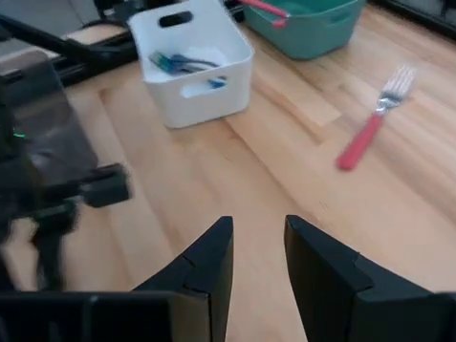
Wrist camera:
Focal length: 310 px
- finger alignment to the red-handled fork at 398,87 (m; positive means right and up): 0.220, 0.017
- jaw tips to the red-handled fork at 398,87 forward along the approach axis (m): 0.351
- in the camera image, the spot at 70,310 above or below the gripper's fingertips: below
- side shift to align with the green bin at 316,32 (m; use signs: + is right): 0.110
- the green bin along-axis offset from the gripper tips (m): 0.396
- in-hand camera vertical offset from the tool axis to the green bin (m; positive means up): 0.091
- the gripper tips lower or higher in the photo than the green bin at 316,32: lower
